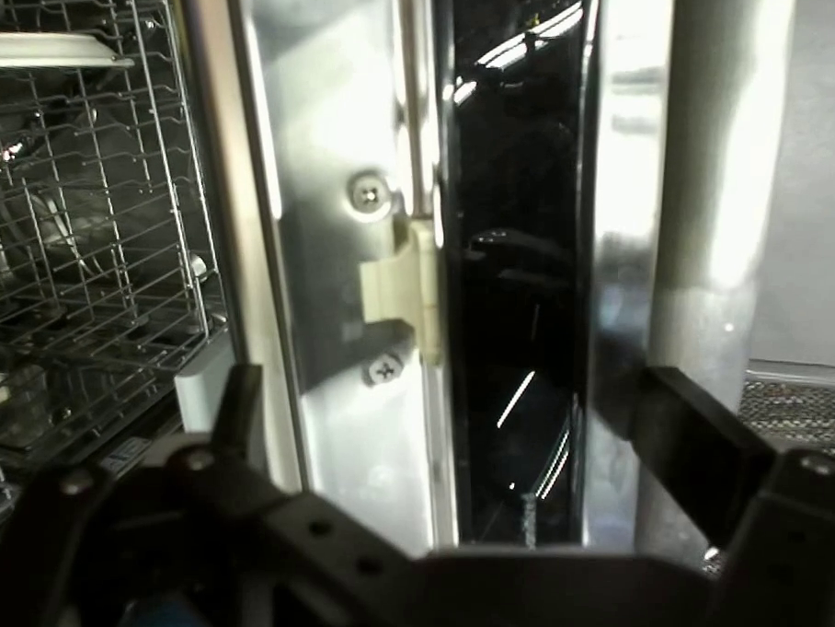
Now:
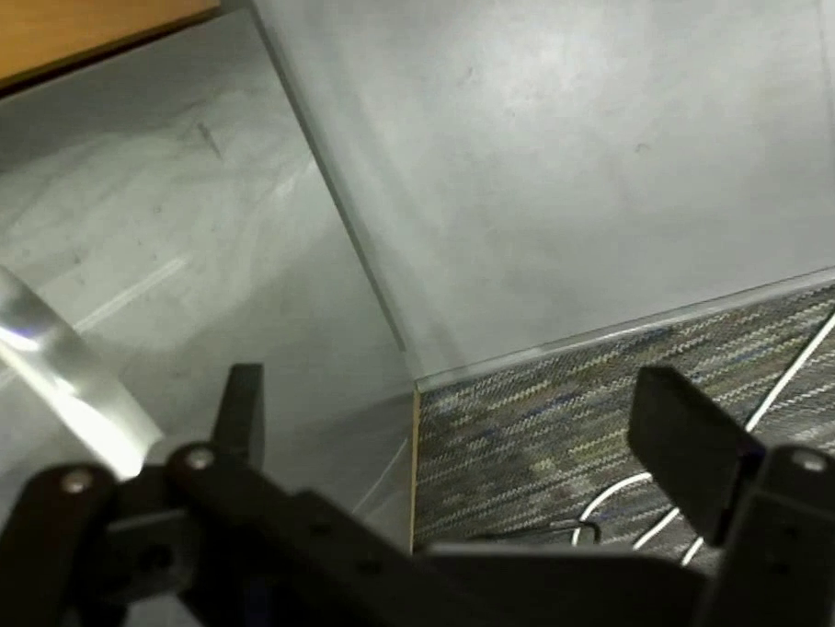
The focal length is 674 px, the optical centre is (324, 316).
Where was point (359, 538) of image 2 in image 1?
on the gripper
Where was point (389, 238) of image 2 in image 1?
hidden
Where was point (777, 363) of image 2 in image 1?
hidden
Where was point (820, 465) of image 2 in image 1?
on the gripper
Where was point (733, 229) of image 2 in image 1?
[814, 271]
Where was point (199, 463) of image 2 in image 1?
on the gripper
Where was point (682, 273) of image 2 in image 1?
hidden
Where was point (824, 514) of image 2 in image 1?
on the gripper
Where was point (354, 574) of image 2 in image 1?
on the gripper
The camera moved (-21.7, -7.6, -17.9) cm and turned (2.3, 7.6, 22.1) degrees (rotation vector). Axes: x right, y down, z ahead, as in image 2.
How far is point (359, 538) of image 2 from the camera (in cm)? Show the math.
Match in image 1: it moves with the camera, so can't triangulate
Depth by eye ≈ 8.8 cm
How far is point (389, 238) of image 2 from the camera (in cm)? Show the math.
Match in image 1: hidden, so can't triangulate
Depth by eye ≈ 112.4 cm
